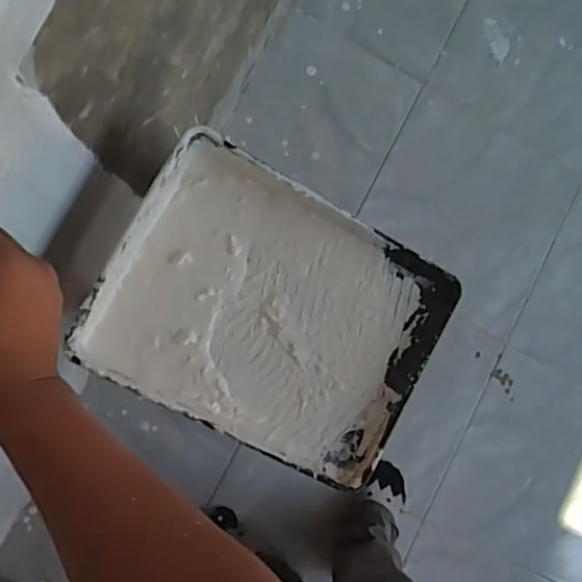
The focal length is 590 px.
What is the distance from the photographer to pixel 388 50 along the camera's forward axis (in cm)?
117.5

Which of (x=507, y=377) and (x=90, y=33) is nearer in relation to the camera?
(x=90, y=33)

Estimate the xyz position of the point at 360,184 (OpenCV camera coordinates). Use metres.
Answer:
(0.147, -0.211, 1.175)

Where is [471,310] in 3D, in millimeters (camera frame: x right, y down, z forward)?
(365, 41, 1136)

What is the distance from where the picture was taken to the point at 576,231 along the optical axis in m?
1.176

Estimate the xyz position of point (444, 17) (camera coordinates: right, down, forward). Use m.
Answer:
(0.315, -0.552, 1.173)

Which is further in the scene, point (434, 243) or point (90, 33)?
point (434, 243)

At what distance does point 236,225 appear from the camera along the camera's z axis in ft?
2.241

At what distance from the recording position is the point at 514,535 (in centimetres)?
113.8

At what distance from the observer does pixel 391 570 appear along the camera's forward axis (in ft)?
3.076

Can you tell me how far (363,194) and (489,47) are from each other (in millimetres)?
403

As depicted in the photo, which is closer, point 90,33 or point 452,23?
point 90,33

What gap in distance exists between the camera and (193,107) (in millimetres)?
912

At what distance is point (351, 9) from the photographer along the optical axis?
1.173 m

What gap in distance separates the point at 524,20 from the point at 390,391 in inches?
36.45

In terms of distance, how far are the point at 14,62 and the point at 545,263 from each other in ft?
3.426

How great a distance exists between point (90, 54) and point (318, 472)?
0.469 meters

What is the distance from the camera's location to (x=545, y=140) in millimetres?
1179

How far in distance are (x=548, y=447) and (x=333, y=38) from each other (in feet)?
3.064

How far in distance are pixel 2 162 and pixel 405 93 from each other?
0.876 metres

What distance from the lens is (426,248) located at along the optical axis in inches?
45.53
